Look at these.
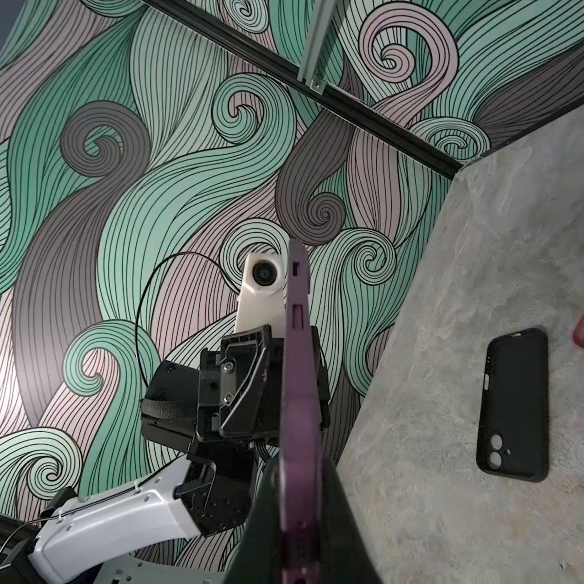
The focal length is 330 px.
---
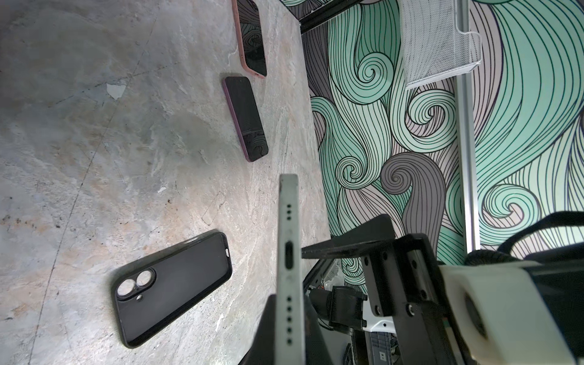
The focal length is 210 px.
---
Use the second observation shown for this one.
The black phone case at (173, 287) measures 86 mm across.
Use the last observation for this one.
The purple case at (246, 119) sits 395 mm from the camera.
